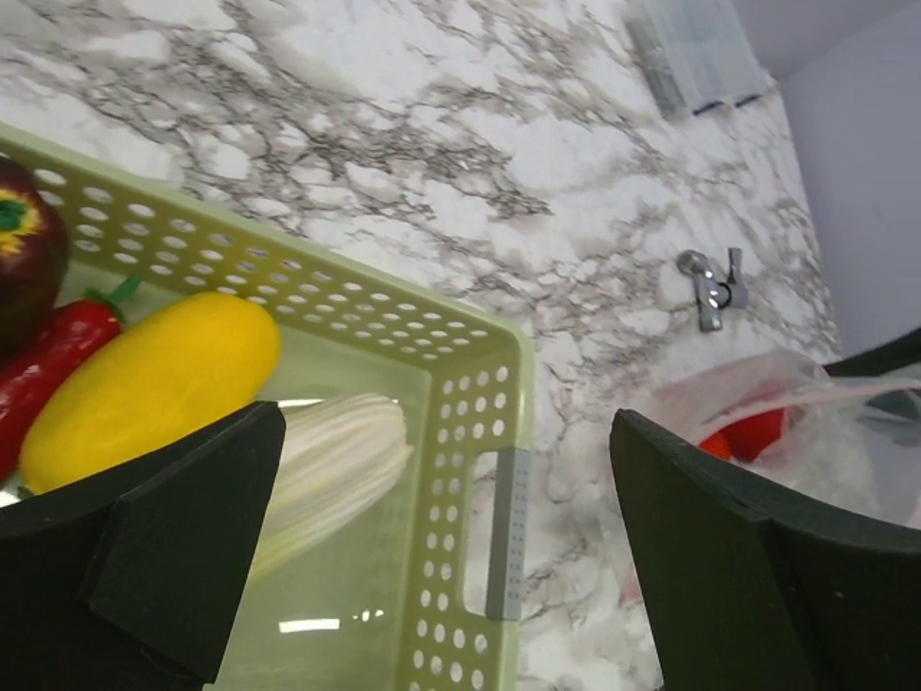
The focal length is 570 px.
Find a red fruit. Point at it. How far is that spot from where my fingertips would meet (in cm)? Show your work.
Where the fingertips would meet: pixel (440, 423), depth ≈ 14.9 cm
Red fruit: pixel (750, 435), depth ≈ 48.0 cm
Ahead = object depth − fingertip depth = 48.0 − 14.9 = 33.1 cm
Right of the fingertips ≈ 25.2 cm
Down from the fingertips ≈ 5.2 cm
Straight-line distance = √(ahead² + right² + down²) = √(33.1² + 25.2² + 5.2²) = 41.9 cm
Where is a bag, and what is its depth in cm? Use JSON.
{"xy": [845, 449], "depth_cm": 71.3}
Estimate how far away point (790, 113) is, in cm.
87.2
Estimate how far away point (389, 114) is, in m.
0.39
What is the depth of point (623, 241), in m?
0.52
